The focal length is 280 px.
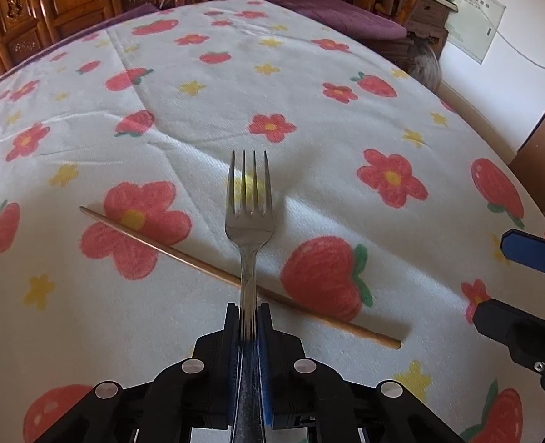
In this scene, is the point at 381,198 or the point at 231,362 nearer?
the point at 231,362

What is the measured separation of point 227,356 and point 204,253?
7.3cm

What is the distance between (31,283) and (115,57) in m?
0.306

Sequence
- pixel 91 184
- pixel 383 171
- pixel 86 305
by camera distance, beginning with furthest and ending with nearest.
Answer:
pixel 383 171, pixel 91 184, pixel 86 305

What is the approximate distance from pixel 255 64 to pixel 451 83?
1621mm

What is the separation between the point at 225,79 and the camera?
9.60 inches

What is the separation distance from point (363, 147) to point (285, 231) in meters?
0.102

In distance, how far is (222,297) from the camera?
134 mm

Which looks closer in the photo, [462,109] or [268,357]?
[268,357]

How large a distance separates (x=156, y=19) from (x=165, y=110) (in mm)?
327

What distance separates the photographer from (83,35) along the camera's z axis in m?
0.629

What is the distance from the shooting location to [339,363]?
0.398 ft

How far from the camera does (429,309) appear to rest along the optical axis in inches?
5.53

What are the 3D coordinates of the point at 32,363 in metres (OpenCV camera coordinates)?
(-0.133, 0.077, 0.097)

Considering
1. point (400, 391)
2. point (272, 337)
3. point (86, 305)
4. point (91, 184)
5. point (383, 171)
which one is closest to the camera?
point (400, 391)

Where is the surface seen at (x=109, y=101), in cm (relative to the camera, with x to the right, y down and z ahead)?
(-15.5, -12.1, 22.0)

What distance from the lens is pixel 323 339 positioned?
0.419 ft

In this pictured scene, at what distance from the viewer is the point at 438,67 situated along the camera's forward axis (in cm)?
122.3

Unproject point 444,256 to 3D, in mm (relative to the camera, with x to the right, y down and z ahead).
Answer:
(116, 21, 161)

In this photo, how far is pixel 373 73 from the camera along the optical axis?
28.9 centimetres

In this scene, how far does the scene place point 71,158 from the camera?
0.177 meters

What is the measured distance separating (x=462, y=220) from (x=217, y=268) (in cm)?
18.2

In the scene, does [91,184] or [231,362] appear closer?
[231,362]
